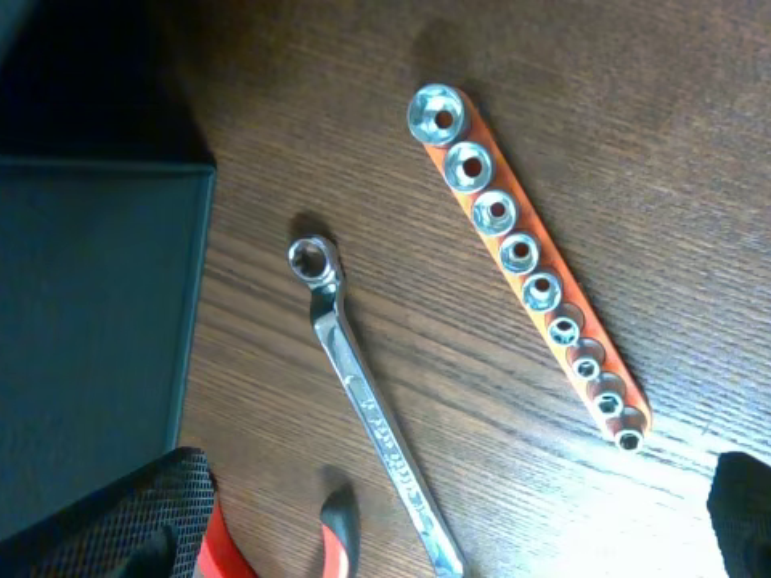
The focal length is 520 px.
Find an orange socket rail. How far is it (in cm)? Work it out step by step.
Pixel: (448, 127)
Edge pixels: (423, 87), (643, 436)
Size in pixels = √((643 − 423)² + (436 − 87)²) = 413 px
Physical size ≈ 12.0 cm
Depth = focal length × physical size ÷ size in pixels = 520 × 12.0 ÷ 413 = 15.1 cm
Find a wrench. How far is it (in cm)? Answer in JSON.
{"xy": [312, 249], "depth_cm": 17.4}
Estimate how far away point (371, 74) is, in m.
0.161
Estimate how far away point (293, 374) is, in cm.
19.1
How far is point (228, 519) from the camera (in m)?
0.212
